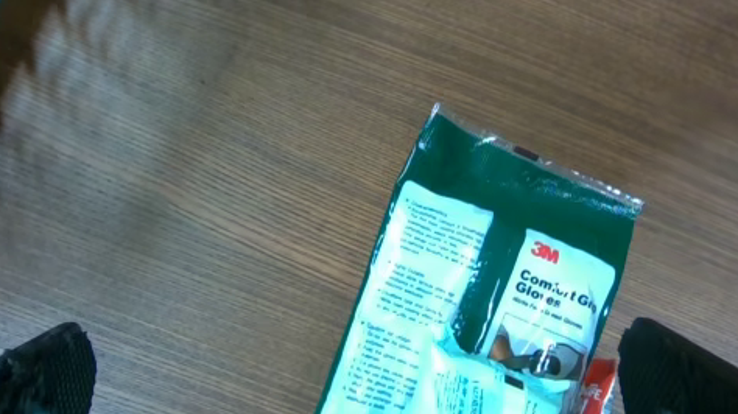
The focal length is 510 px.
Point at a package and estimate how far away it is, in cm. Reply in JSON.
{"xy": [500, 256], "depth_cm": 26.9}
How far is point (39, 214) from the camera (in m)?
0.267
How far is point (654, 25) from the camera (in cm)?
31.9
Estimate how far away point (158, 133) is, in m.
0.280
